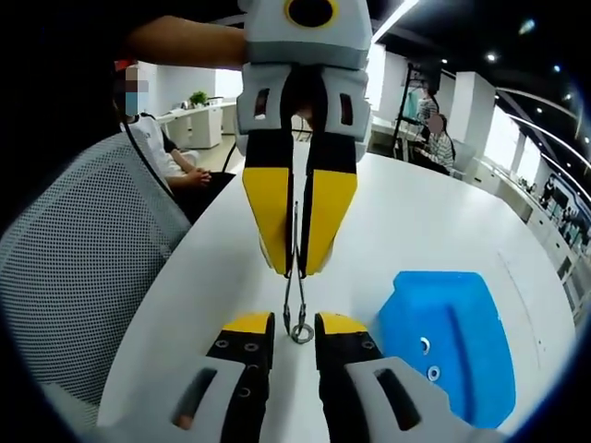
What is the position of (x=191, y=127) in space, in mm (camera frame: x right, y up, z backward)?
(-1797, 1690, -2698)

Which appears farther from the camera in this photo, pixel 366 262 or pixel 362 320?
pixel 366 262

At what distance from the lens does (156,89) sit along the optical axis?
2.744 metres

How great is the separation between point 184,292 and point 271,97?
7.12 inches

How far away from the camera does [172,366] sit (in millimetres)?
102

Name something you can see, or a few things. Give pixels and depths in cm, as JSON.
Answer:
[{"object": "tweezers", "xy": [289, 299], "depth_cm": 17.3}]

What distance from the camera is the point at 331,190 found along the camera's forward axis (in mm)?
82

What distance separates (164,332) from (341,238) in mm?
226

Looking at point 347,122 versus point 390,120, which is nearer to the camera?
point 347,122

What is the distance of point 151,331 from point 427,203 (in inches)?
19.77

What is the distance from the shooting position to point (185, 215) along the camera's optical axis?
0.244m

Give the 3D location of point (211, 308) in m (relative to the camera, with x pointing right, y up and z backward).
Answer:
(-0.077, -0.075, -0.154)

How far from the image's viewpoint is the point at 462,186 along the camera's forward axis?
1.719 feet

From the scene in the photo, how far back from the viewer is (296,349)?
0.440 feet

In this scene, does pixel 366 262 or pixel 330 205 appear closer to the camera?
pixel 330 205

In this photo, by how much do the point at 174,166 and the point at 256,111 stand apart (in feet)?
2.771

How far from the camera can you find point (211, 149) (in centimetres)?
290.2
